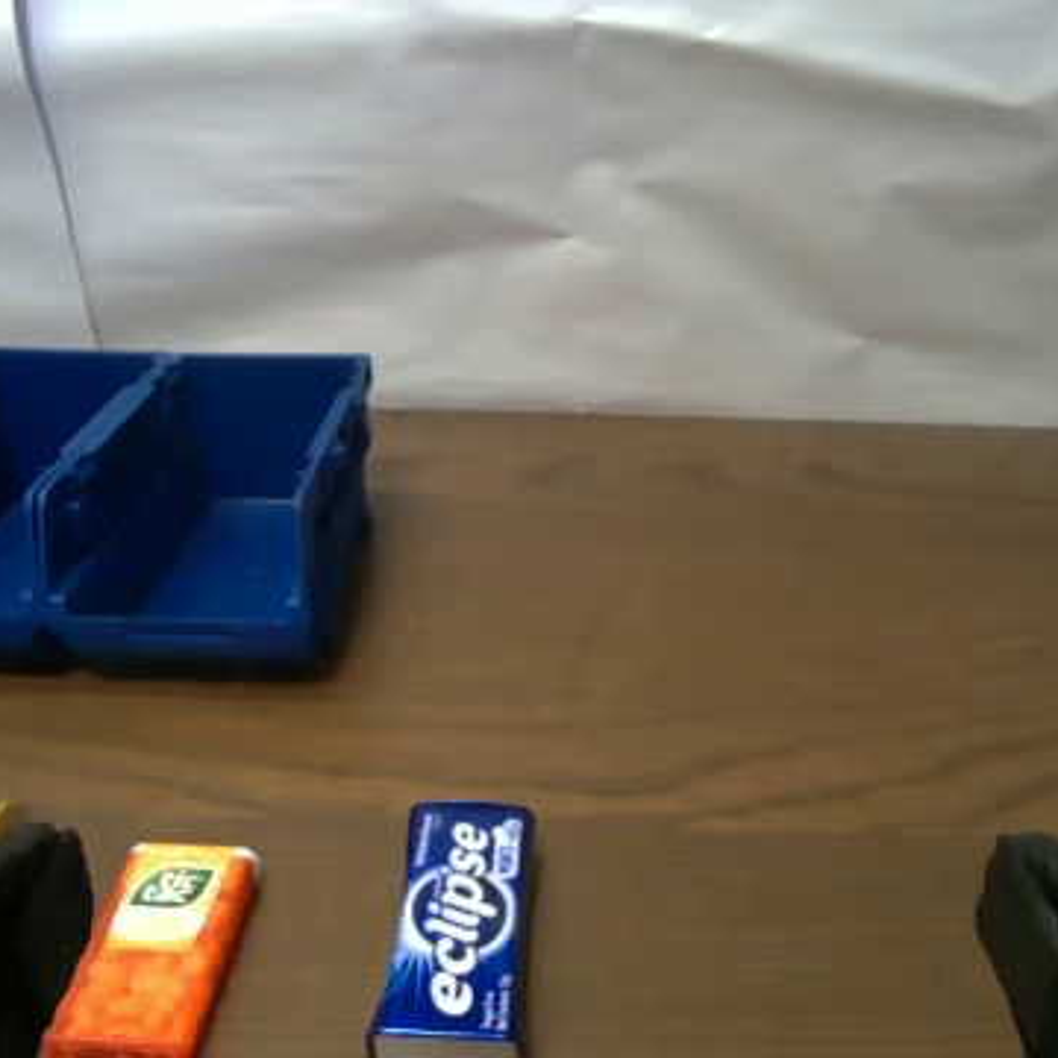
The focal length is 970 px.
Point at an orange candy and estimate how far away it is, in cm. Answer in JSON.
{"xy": [154, 965], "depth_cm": 25.2}
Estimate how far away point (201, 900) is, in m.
0.268
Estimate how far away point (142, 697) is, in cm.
36.9
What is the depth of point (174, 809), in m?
0.321
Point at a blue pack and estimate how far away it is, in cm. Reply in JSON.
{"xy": [454, 985], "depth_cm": 24.0}
